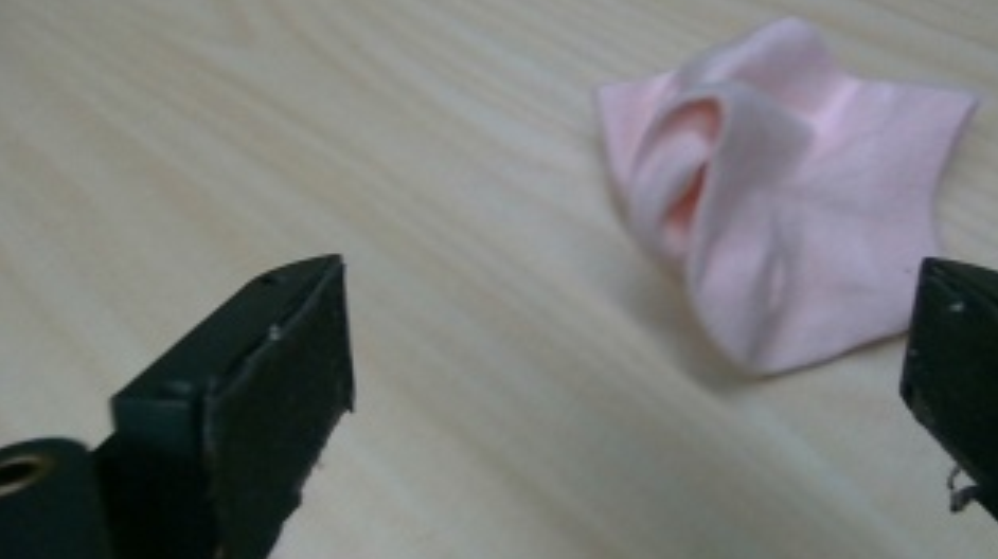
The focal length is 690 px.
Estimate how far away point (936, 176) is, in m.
0.185
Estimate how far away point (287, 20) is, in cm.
24.5
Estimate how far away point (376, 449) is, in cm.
17.9
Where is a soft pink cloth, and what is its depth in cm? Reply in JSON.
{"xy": [777, 157], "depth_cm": 18.9}
